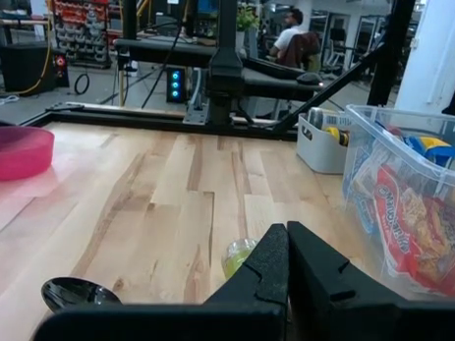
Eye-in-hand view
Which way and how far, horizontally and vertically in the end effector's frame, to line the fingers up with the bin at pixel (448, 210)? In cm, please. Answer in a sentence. In the gripper frame, pointing the fingers straight at the bin at pixel (448, 210) calls for a shift of 15.9 cm to the right and 6.4 cm down.
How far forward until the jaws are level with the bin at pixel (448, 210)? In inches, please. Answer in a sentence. Depth-wise, along the approach, the bin at pixel (448, 210) lies in front of the fingers by 6.1 in.
